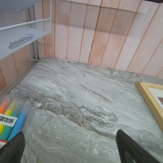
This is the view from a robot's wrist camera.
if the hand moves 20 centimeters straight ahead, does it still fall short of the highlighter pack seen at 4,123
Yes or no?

no

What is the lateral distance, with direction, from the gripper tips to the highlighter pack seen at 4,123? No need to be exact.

14 centimeters to the left to line up with the highlighter pack seen at 4,123.

